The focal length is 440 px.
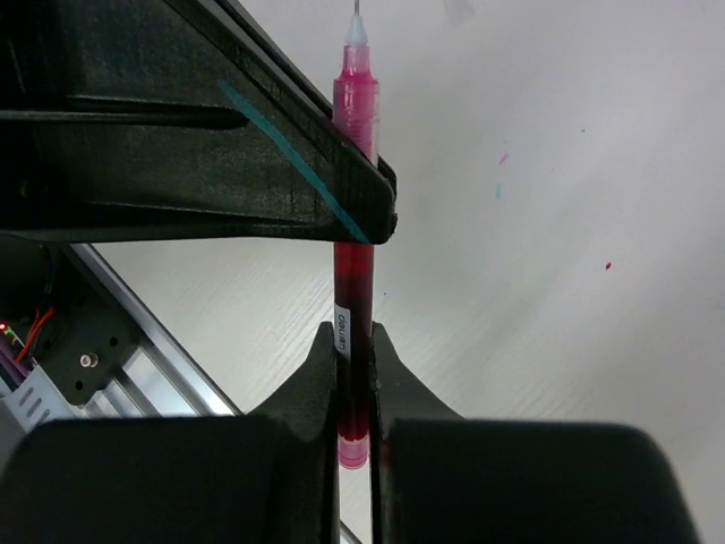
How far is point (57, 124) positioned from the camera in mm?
79

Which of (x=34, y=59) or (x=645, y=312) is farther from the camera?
(x=645, y=312)

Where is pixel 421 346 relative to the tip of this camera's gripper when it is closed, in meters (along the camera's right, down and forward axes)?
(0.037, 0.021, 0.104)

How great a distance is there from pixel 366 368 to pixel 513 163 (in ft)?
0.601

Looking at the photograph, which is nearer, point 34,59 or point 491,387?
point 34,59

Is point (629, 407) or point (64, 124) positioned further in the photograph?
point (629, 407)

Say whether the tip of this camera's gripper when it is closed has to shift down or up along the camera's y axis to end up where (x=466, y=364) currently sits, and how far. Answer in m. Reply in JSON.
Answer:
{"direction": "down", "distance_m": 0.030}

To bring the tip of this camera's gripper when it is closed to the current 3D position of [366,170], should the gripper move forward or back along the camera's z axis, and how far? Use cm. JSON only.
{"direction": "back", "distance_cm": 6.3}

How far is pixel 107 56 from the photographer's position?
0.253 feet

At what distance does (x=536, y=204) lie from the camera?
0.803ft

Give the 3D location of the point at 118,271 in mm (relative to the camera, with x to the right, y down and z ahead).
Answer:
(-171, -1, 310)

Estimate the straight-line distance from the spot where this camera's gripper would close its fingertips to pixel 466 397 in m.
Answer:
0.123

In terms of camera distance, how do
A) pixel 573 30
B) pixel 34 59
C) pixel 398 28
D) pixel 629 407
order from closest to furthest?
pixel 34 59 → pixel 629 407 → pixel 573 30 → pixel 398 28

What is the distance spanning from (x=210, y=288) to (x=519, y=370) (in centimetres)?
19.7

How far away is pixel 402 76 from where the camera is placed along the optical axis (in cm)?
27.1

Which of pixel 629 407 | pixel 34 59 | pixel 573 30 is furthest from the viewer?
pixel 573 30

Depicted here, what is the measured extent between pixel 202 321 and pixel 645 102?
29.0 cm

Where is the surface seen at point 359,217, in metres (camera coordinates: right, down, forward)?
(0.000, -0.011, 0.089)

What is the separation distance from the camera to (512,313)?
0.797ft

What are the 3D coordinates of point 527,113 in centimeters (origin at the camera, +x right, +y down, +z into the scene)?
(9.5, -9.1, 25.1)

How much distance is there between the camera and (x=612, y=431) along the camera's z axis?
0.112ft

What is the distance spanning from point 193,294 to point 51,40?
0.757ft

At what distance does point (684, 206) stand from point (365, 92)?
0.219 metres

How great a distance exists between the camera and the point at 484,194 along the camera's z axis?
0.828ft

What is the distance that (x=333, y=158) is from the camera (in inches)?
3.30

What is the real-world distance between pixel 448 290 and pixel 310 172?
0.180 metres

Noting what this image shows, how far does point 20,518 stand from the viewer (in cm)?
3.1
